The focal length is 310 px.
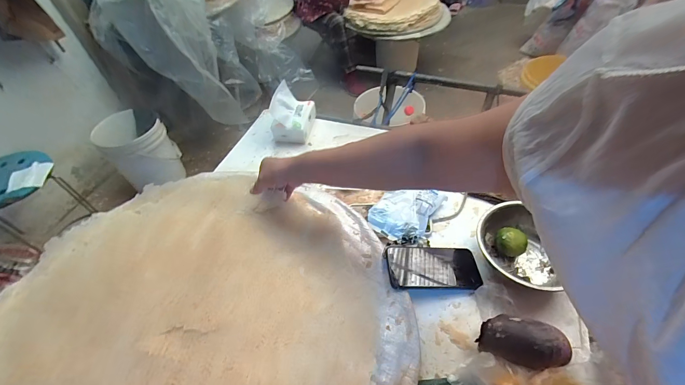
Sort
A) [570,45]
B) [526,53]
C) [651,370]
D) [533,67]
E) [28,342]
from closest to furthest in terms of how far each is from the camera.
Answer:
[651,370] → [28,342] → [533,67] → [570,45] → [526,53]

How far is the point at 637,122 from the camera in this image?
19.0 cm

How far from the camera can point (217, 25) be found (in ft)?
4.945

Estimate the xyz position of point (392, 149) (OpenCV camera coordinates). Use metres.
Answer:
(0.068, -0.059, 0.420)

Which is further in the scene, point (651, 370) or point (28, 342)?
point (28, 342)

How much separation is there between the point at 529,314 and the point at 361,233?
11.79 inches

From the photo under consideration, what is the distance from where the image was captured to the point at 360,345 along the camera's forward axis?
43.4cm

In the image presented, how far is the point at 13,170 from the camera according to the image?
1201 mm

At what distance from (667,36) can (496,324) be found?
386 millimetres

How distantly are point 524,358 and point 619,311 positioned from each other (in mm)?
273

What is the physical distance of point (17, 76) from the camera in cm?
131.9

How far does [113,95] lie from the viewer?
170.9 centimetres

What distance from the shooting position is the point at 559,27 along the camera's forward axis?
6.349ft

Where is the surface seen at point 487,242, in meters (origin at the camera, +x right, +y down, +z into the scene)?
(0.270, 0.093, 0.575)

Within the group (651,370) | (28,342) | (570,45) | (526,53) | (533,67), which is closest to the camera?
(651,370)

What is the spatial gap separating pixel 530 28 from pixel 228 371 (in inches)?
100.03

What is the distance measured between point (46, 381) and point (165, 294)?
0.181 m

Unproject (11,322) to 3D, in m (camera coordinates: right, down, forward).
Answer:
(-0.532, 0.209, 0.495)

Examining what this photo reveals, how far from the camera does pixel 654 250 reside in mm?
195

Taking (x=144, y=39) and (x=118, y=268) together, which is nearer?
(x=118, y=268)

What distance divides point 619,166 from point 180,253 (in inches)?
24.33

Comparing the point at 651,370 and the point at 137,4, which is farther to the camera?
the point at 137,4

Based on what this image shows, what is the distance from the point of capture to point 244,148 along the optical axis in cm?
82.3
